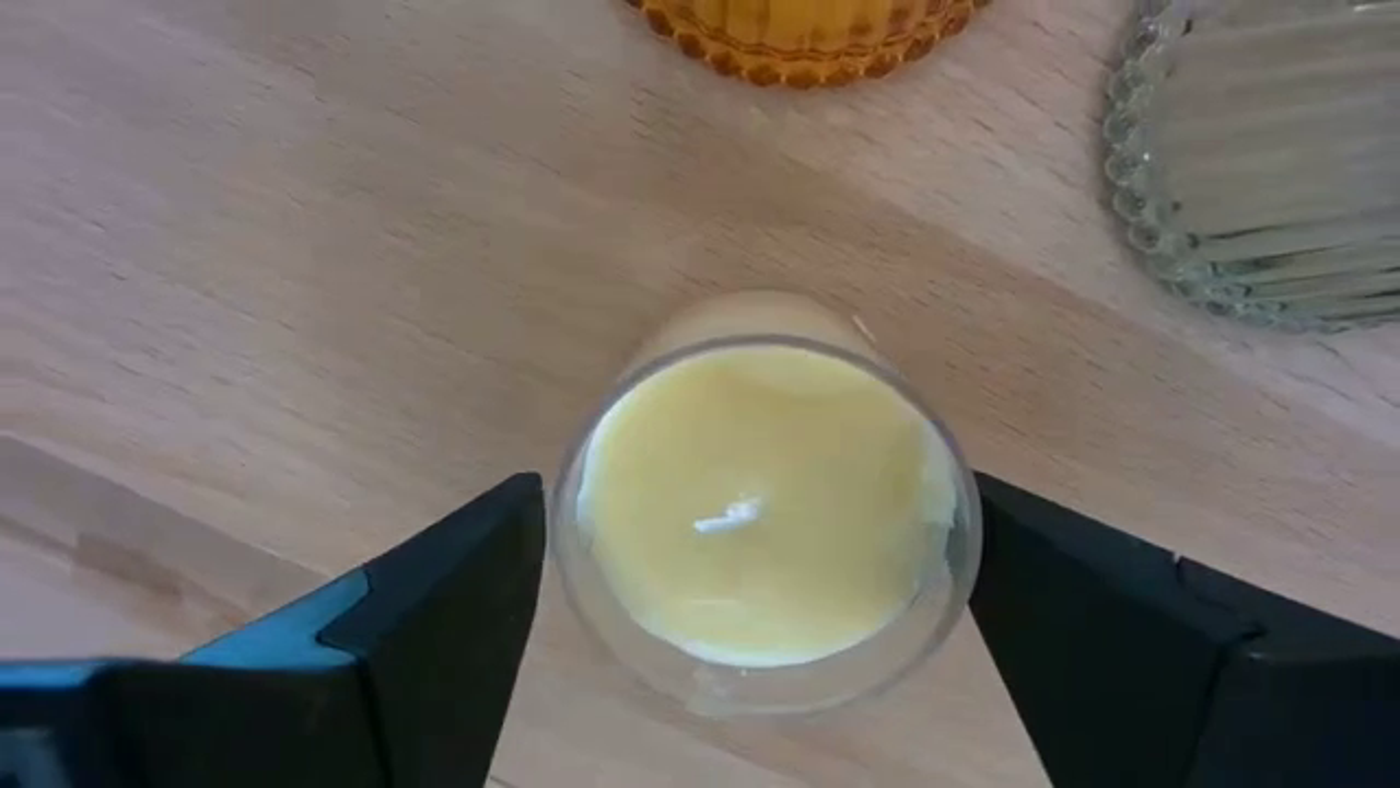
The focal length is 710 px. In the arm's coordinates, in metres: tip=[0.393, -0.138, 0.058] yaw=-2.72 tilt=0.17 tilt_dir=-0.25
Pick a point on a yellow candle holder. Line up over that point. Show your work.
Yellow candle holder: at (762, 497)
Going straight down, the gripper lands at: (763, 513)
Error right in the picture ≈ 0.001 m
Error up in the picture ≈ 0.006 m
Picture right, in the arm's axes = (cos(yaw), sin(yaw)) = (cos(-2.72), sin(-2.72)) = (-0.912, -0.409)
Picture up, in the arm's axes = (-sin(yaw), cos(yaw)) = (0.409, -0.912)
Move = error right × picture right + error up × picture up = 0.001 × (-0.912, -0.409) + 0.006 × (0.409, -0.912) = (0.002, -0.006) m
Goal = tip + move = (0.393, -0.138) + (0.002, -0.006) = (0.395, -0.144) m
Distance to move = √(0.002² + (-0.006)²) = 0.006 m
Lined up already (within 0.02 m)? 0.006 < 0.02, so yes
